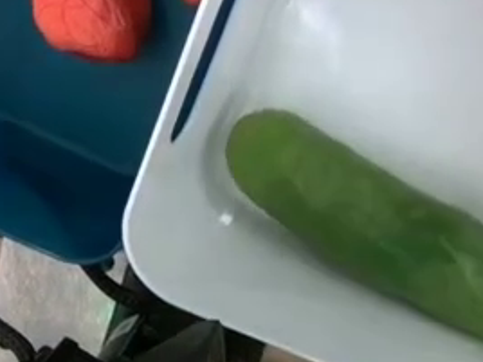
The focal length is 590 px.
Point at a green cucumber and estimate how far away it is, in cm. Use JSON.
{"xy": [402, 242], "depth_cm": 21.2}
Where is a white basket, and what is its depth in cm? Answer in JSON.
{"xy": [419, 29], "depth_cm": 21.9}
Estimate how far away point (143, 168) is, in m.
0.162
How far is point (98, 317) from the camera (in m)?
0.249
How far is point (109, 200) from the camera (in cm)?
22.4
